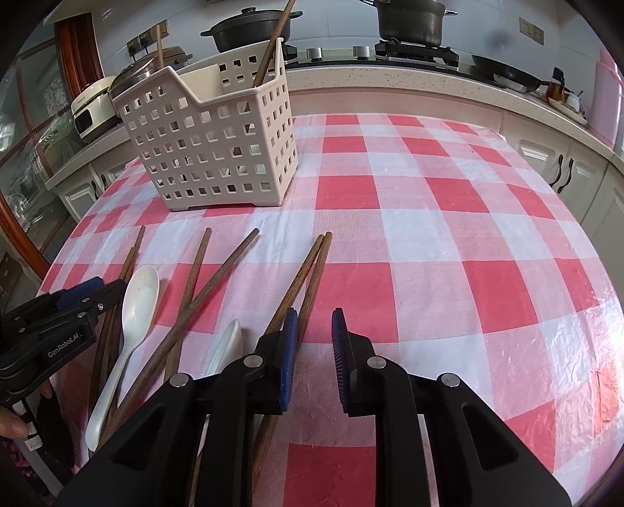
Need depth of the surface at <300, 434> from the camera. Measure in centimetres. 9.7 cm.
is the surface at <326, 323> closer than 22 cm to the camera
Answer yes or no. Yes.
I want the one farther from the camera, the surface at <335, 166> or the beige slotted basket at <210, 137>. The surface at <335, 166>.
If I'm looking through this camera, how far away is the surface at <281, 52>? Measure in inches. 6.0 in.
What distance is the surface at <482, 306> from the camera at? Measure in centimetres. 12.8 cm.
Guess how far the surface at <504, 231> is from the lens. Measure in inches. 6.5 in.
